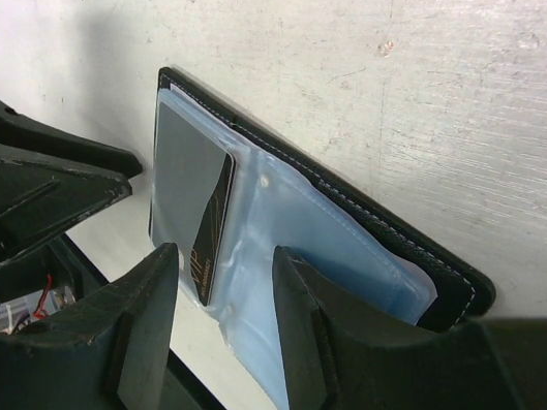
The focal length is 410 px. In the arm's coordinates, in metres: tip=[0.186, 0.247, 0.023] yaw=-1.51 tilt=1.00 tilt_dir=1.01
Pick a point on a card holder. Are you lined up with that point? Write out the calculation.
Card holder: at (282, 203)
Going straight down, the gripper lands at: (255, 242)
Error right in the picture ≈ 0.013 m
Error up in the picture ≈ 0.019 m
Picture right, in the arm's axes = (cos(yaw), sin(yaw)) = (cos(-1.51), sin(-1.51)) = (0.061, -0.998)
Picture up, in the arm's axes = (-sin(yaw), cos(yaw)) = (0.998, 0.061)
Move = error right * picture right + error up * picture up = 0.013 * (0.061, -0.998) + 0.019 * (0.998, 0.061) = (0.020, -0.012) m
Target = tip + move = (0.186, 0.247) + (0.020, -0.012) = (0.206, 0.235) m
Length of the move = sqrt(0.020^2 + (-0.012)^2) = 0.023 m
Lined up (within 0.02 m)? 0.023 >= 0.02, so no
